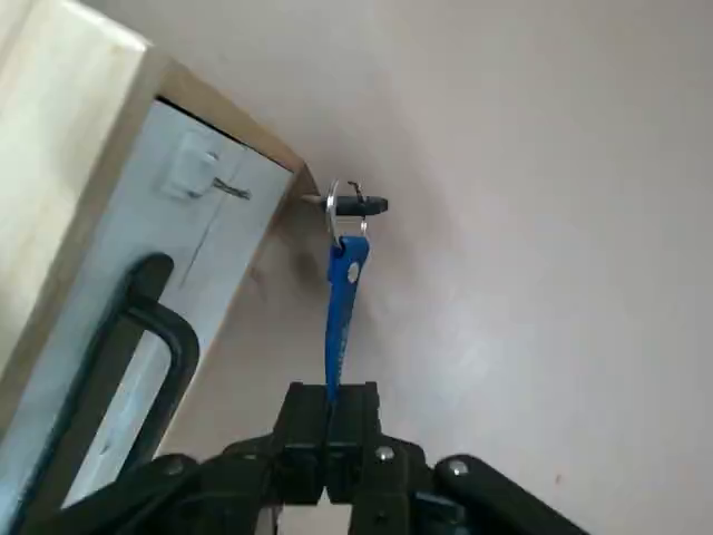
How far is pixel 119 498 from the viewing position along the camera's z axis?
0.085m

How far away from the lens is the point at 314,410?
0.413ft

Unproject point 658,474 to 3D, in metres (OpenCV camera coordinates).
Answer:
(0.221, 0.150, 0.316)

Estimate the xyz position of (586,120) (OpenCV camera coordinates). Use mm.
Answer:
(158, -105, 298)

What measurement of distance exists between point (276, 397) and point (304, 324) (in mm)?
62

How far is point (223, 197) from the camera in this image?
20.1cm

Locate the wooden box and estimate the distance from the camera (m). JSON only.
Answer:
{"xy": [68, 145], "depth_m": 0.116}

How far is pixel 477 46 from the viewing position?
0.299 metres

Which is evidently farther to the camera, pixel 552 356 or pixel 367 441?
pixel 552 356

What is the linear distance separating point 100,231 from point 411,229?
0.715 ft

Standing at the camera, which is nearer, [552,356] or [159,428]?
[159,428]

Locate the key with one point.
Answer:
(345,293)

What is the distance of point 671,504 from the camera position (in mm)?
317

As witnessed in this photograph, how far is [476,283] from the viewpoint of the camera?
31.5 cm

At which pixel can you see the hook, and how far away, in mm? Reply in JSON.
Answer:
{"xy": [201, 176], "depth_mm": 163}

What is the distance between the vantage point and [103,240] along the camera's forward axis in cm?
13.6

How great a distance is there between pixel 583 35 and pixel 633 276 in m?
0.172

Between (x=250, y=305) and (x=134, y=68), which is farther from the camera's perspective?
(x=250, y=305)

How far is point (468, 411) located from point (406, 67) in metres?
0.256

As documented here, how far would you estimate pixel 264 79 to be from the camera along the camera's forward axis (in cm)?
31.4

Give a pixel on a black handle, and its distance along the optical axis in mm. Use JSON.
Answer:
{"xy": [176, 330], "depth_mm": 166}
